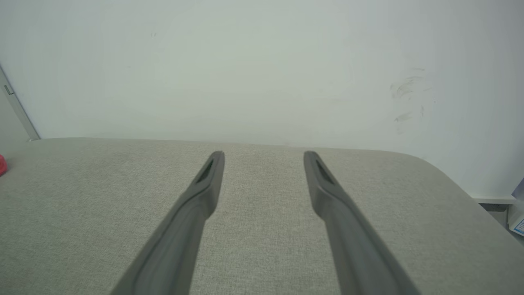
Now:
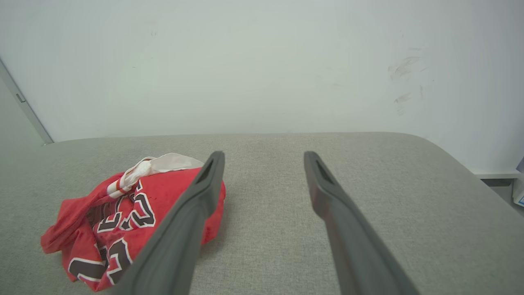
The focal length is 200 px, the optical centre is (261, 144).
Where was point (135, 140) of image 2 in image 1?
[124, 143]
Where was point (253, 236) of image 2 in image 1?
[243, 263]
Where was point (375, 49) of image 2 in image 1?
[378, 66]
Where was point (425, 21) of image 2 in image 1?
[430, 43]
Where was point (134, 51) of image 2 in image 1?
[132, 50]
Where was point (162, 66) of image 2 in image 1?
[159, 68]
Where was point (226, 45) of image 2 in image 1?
[228, 51]
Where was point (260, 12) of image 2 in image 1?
[265, 21]
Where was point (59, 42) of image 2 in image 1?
[54, 36]
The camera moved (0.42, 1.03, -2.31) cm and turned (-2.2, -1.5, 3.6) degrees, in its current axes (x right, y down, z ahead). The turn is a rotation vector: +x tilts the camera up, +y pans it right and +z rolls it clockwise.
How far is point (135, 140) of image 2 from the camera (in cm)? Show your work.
Same point in image 1: (124, 143)
Lens distortion: small
Corrected for the turn = (124, 143) rotated by (2.2, 1.5, -3.6) degrees = (132, 144)
Disparity in y = 144 − 140 = 4 px, too small to triangulate
Depth ≈ 53.2 cm
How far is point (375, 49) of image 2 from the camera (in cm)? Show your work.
Same point in image 1: (378, 66)
Lens distortion: small
Corrected for the turn = (378, 66) rotated by (2.2, 1.5, -3.6) degrees = (382, 48)
Disparity in x = 382 − 375 = 7 px, too small to triangulate
Depth ≈ 55.6 cm
